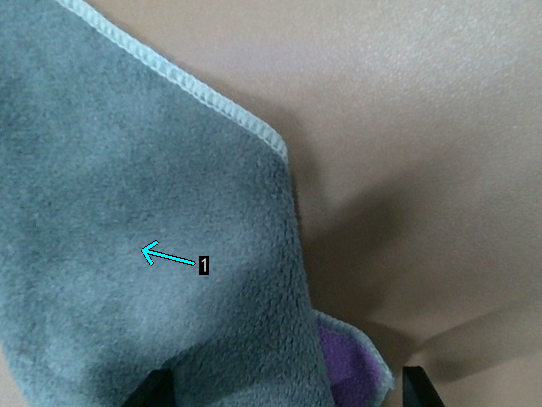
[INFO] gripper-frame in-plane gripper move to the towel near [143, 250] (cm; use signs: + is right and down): -5, -5
